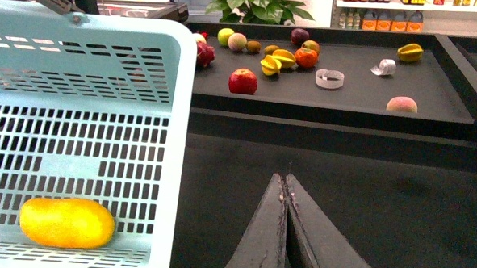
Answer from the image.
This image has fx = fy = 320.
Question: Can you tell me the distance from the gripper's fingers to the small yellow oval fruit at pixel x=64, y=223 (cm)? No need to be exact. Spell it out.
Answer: forty-one centimetres

